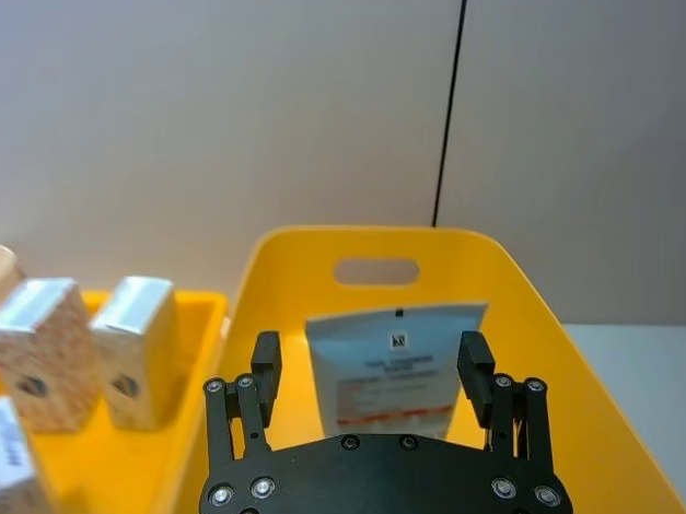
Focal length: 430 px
Which is the far one, the point at column 597, row 483 or the point at column 161, row 186? Answer in a sentence.

Depth comparison of the point at column 597, row 483 and the point at column 161, row 186: the farther is the point at column 161, row 186.

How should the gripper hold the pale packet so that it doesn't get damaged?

Gently, without squeezing hard

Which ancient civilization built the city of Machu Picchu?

The Inca built Machu Picchu in the 15th century.

What depth does the camera see the point at column 620, row 405 at? No need to be exact. Answer in a sentence.

Measured from the camera, the point at column 620, row 405 is 37 centimetres away.

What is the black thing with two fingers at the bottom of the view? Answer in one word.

Gripper

Has the spot at column 395, row 368 got more than 10 centimetres of space between it and the camera?

yes

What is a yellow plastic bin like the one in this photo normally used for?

Storing or carrying items

